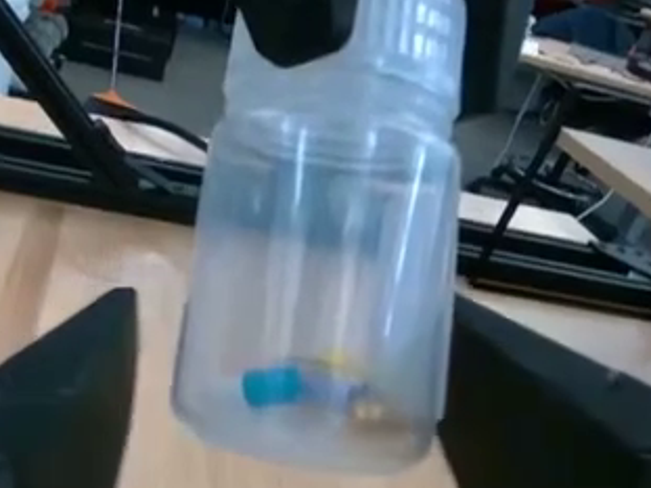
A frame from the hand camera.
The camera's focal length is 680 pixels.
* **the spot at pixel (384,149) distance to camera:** 8 cm
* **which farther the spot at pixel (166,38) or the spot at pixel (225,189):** the spot at pixel (166,38)
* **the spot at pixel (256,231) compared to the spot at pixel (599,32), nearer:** the spot at pixel (256,231)
